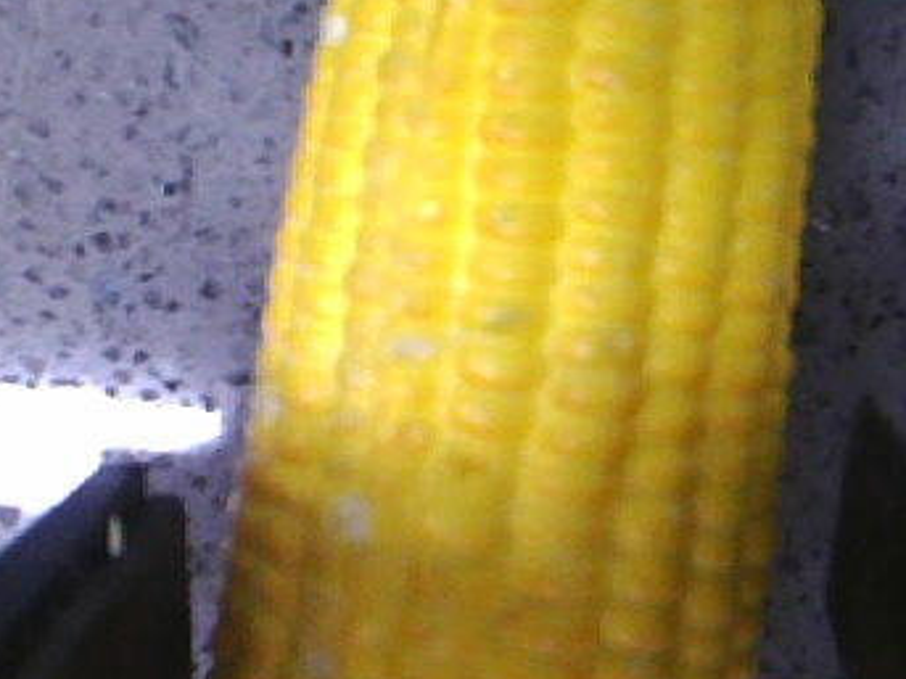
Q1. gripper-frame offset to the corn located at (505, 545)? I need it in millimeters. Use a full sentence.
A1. The arm brings its fingertips to the corn located at (505, 545) by translating the gripper 1 millimeter to the left, 6 millimeters up and 8 millimeters back.

